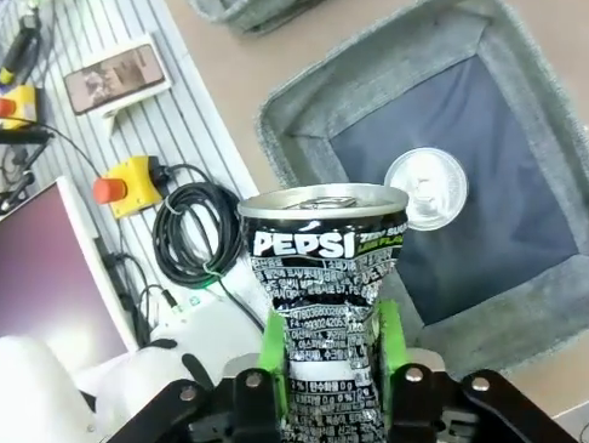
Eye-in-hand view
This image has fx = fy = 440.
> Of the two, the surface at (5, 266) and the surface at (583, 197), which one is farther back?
The surface at (5, 266) is further.
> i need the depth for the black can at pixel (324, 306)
11.2 cm or so.
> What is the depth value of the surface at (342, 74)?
It's about 35.9 cm away.
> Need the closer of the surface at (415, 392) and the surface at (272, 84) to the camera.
The surface at (415, 392) is closest.
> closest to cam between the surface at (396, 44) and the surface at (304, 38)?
The surface at (396, 44) is nearer.
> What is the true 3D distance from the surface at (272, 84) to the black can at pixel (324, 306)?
Somewhere around 35.7 cm.
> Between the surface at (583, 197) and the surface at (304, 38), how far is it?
Straight line: 30.2 cm.
